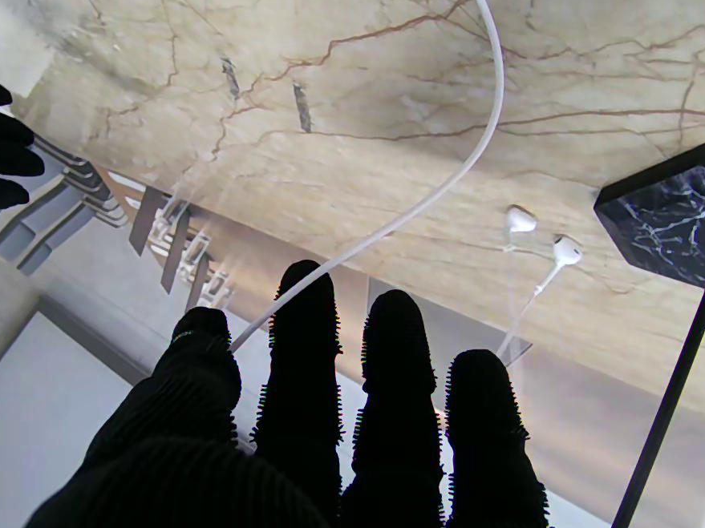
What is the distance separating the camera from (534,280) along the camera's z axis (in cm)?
35.0

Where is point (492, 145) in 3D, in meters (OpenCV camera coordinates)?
(0.067, -0.058, 0.231)

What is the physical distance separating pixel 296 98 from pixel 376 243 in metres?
0.20

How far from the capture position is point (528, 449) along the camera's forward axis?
1.673ft

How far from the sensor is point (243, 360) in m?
0.62

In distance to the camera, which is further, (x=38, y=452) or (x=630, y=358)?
(x=38, y=452)

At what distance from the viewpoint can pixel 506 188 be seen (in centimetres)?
25.9

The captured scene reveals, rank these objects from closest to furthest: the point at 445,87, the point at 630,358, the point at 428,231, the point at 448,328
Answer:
the point at 445,87, the point at 428,231, the point at 630,358, the point at 448,328

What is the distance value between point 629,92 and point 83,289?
830 mm

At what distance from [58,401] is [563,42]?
0.80 metres

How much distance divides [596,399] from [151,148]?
0.60 metres

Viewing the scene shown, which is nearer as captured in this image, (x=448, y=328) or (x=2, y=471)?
(x=448, y=328)

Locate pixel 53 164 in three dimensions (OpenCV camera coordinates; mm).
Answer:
(-655, -220, 889)

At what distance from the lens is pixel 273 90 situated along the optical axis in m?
0.28

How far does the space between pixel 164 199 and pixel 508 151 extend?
2.329 feet

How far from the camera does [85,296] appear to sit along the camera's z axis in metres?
0.74

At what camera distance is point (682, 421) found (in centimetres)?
48.8

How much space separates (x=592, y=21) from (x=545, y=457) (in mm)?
476

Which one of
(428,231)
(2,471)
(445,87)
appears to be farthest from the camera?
(2,471)

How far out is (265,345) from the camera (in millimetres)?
616

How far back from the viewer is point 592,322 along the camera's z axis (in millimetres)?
372

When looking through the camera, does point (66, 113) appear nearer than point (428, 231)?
No

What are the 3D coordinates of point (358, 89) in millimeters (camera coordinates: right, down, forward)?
(2, -91, 238)
